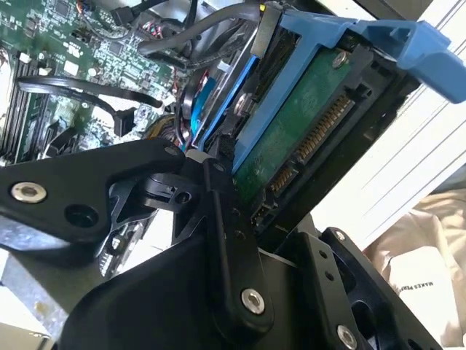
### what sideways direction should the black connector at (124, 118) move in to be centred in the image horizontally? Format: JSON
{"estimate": "right"}

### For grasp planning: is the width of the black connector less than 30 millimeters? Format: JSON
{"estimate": true}

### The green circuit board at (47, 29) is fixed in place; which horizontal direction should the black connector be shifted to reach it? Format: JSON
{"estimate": "left"}

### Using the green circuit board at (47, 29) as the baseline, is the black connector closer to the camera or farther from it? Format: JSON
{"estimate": "closer"}

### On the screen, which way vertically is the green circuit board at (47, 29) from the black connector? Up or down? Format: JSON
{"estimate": "up"}

